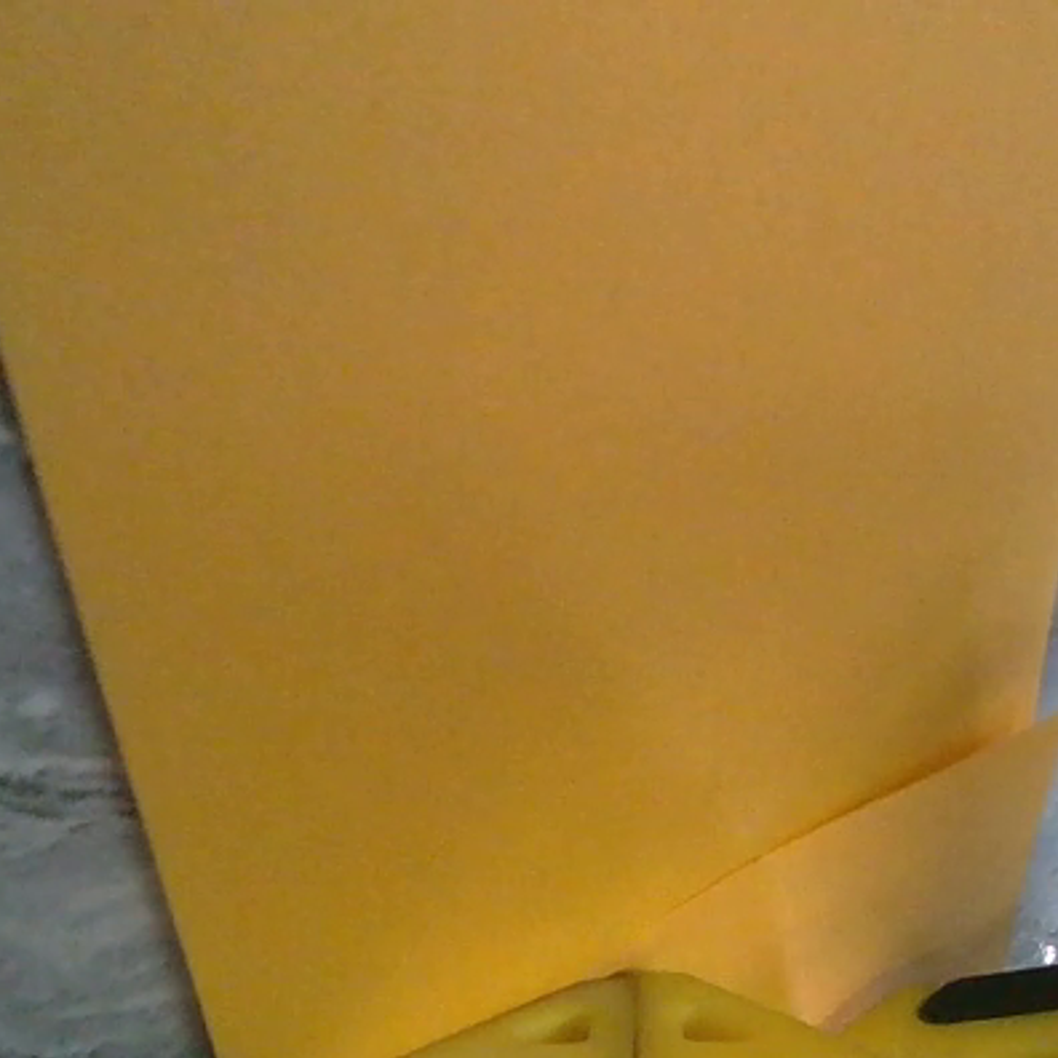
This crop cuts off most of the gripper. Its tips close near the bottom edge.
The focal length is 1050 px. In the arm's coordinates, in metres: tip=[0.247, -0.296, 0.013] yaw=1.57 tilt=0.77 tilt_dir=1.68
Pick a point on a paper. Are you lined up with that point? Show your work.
Paper: at (549, 482)
Spot straight below the gripper: (618, 1031)
Offset right in the picture ≈ -0.008 m
Offset up in the picture ≈ 0.051 m
Picture right, in the arm's axes = (cos(yaw), sin(yaw)) = (cos(1.57), sin(1.57)) = (0.001, 1.000)
Picture up, in the arm's axes = (-sin(yaw), cos(yaw)) = (-1.000, 0.001)
Move = offset right × picture right + offset up × picture up = -0.008 × (0.001, 1.000) + 0.051 × (-1.000, 0.001) = (-0.051, -0.008) m
Target = tip + move = (0.247, -0.296) + (-0.051, -0.008) = (0.196, -0.304) m
Length of the move = √((-0.051)² + (-0.008)²) = 0.052 m
Lined up (within 0.02 m)? 0.052 ≥ 0.02, so no
